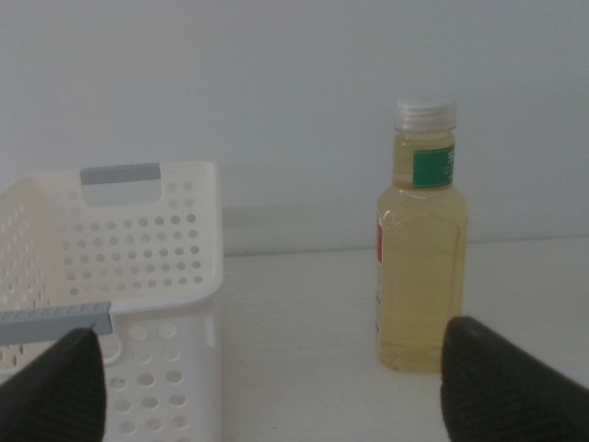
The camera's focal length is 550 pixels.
1. The bottle seen at (422, 208): how far in front of the fingers, along the direction the hand points? I need it in metres.
0.238
2. How far forward, along the gripper's axis, is the basket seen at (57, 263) from the tips of the jaws? I need it in metres.
0.369
3. Q: lateral offset of the basket from the end effector's fingertips. I need it in metres. Use signs: + is right.
-0.188
4. Is the bottle seen at (422, 208) to the gripper's left or to its right?
right
